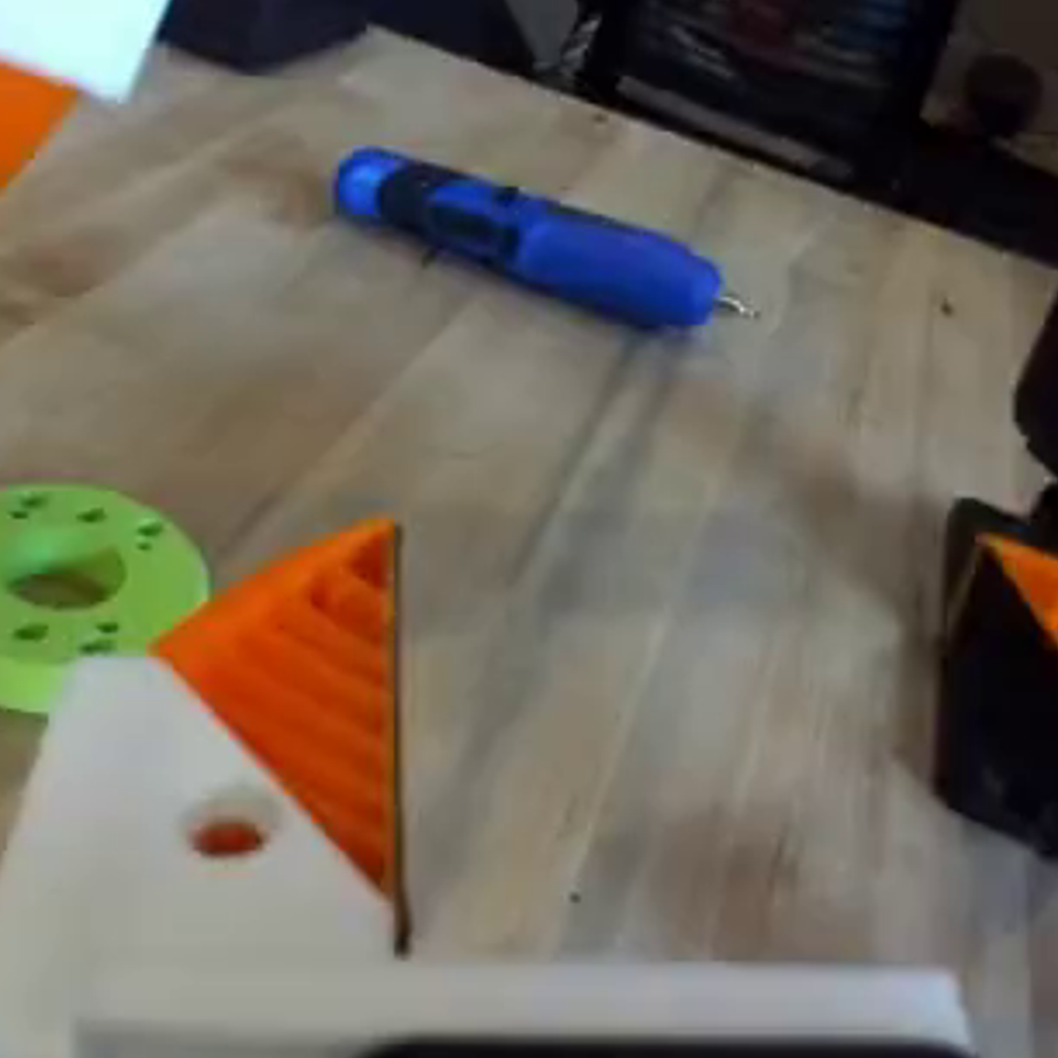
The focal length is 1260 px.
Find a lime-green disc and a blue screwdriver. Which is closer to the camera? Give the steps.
Lime-green disc: pixel (60, 572), depth ≈ 40.1 cm
Blue screwdriver: pixel (606, 264), depth ≈ 64.2 cm
Depths: 40.1 < 64.2
Answer: lime-green disc
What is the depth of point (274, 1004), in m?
0.093
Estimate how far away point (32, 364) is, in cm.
50.6
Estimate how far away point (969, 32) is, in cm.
207.0
